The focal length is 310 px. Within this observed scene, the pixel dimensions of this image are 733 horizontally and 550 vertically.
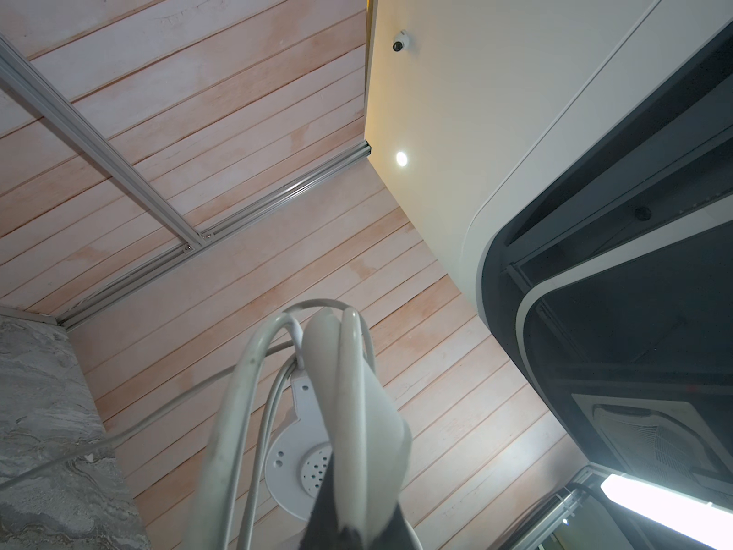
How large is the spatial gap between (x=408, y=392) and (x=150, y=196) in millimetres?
730

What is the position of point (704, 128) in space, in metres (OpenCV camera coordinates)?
(1.524, -0.616, 1.474)

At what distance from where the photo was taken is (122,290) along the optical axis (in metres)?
0.793

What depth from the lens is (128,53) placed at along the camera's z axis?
0.456m

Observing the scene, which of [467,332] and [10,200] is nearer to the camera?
[10,200]

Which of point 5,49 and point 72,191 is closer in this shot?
point 5,49

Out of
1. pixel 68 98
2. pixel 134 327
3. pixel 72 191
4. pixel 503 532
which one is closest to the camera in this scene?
pixel 68 98

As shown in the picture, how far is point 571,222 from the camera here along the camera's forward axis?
2.283 metres

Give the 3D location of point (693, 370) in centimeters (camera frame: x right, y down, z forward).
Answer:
(189.2, 51.7, 184.8)

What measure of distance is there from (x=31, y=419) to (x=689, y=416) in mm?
2797

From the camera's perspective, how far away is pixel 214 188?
0.758 metres

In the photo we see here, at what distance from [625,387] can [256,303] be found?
99.19 inches

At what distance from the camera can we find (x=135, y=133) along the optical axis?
54.6 cm

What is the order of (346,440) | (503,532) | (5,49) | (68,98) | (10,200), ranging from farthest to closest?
(503,532), (10,200), (68,98), (5,49), (346,440)

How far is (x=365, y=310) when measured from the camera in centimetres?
86.9

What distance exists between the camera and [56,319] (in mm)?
746

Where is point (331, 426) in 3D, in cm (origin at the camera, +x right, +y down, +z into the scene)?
(-0.9, 3.6, 7.8)

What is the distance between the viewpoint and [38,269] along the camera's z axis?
2.038 feet

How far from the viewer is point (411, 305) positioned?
88.5 cm

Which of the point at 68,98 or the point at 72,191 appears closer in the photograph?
the point at 68,98

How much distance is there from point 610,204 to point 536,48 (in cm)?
106.1

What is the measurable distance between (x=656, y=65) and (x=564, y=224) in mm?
1266

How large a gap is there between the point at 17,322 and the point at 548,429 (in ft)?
4.108
